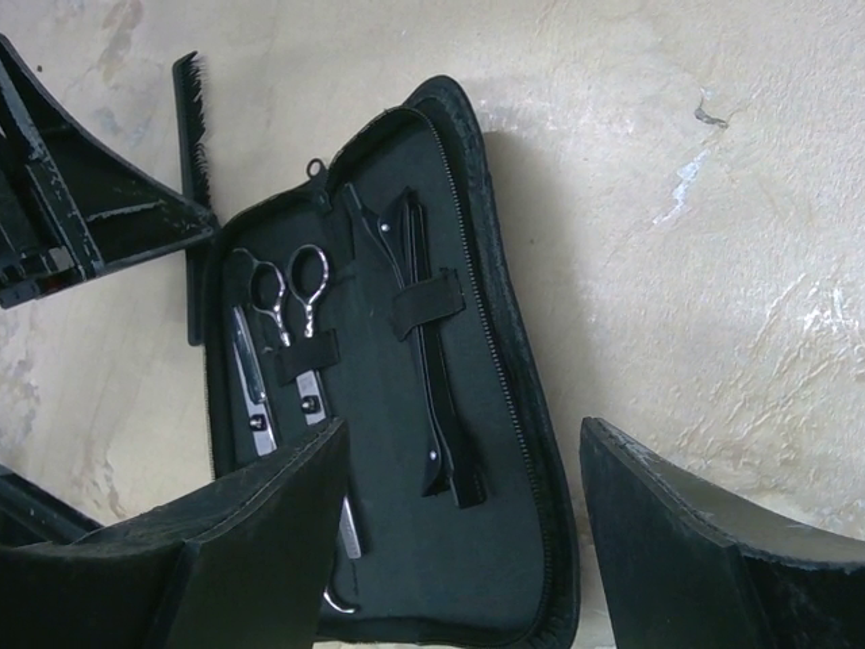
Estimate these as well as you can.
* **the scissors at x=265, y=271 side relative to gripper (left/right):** left
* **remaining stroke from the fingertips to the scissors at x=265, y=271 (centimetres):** 14
